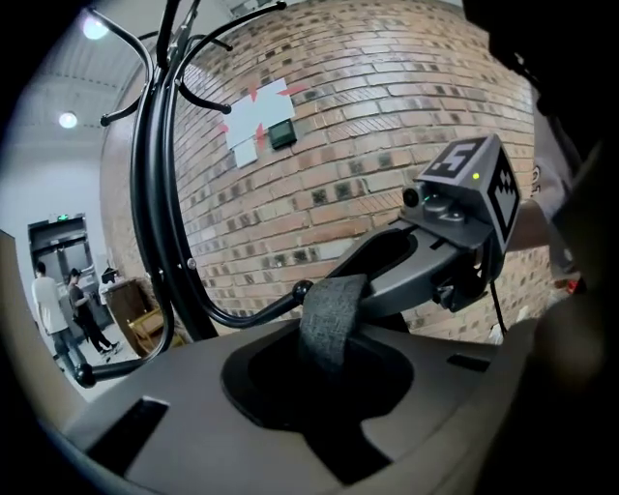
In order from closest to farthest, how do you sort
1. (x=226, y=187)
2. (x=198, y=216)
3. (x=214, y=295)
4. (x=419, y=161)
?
(x=419, y=161), (x=226, y=187), (x=198, y=216), (x=214, y=295)

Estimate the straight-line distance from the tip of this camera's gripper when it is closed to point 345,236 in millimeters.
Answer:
367

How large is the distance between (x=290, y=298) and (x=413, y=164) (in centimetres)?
49.3

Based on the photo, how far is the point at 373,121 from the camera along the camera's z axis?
13.67 inches

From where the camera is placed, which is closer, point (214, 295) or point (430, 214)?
point (430, 214)

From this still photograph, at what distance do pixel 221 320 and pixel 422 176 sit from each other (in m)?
0.239

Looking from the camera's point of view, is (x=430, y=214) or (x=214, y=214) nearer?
(x=430, y=214)

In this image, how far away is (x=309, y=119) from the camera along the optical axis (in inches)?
15.32

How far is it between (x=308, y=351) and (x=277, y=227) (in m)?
0.452

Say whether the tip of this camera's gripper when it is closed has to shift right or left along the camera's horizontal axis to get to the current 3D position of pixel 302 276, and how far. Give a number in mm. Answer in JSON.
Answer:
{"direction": "left", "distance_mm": 42}

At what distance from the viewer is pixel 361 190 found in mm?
410

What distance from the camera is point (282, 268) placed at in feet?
1.740

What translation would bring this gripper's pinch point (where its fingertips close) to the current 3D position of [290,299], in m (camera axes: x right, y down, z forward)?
(-0.026, -0.007, 0.014)

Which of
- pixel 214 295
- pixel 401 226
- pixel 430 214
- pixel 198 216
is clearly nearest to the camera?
pixel 430 214

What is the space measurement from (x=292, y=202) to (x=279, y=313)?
1.309ft

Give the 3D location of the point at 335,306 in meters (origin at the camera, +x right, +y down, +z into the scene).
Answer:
(0.015, 0.038, 0.086)

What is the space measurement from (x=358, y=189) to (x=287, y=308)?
0.399m

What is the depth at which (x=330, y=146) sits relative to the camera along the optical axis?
15.69 inches

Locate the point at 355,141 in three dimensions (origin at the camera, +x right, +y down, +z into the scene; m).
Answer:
(0.133, -0.320, 0.378)

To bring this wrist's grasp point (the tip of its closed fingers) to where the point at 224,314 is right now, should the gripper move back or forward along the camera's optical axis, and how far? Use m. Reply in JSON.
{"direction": "forward", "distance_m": 0.019}

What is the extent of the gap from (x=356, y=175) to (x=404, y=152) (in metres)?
0.170

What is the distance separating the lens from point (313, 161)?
421mm

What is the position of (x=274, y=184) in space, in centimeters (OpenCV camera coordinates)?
(-12.8, -21.3, 46.8)

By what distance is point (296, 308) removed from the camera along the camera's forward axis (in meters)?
0.559

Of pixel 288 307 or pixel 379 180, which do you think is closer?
pixel 288 307

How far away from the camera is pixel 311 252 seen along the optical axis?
1.612 ft

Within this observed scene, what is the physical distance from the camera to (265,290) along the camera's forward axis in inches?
22.63
